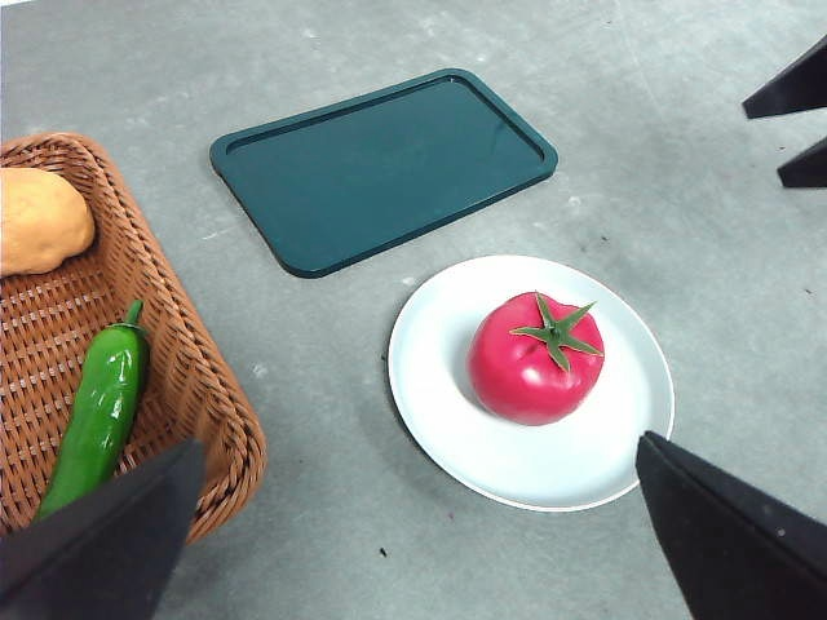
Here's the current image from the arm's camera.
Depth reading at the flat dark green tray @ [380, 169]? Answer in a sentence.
It's about 492 millimeters away.
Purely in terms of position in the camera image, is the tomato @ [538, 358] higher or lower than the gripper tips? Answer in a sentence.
The tomato @ [538, 358] is higher in the camera image.
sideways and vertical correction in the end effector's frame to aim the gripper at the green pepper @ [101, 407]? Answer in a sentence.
The alignment correction needed for the green pepper @ [101, 407] in gripper coordinates is 170 millimeters to the left and 85 millimeters down.
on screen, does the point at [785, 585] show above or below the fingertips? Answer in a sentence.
The point at [785, 585] appears below the fingertips in the picture.
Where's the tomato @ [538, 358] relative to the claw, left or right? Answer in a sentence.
Pretty sure it's right.
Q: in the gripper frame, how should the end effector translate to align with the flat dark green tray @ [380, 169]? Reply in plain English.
Needs 37 millimeters to the left and 10 millimeters up to point at the flat dark green tray @ [380, 169].
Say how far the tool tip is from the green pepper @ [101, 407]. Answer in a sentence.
That's about 253 millimeters.
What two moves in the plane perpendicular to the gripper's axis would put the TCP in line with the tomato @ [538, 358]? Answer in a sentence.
To line the gripper up with the tomato @ [538, 358] in its own frame, it should move 64 millimeters to the right and 71 millimeters down.
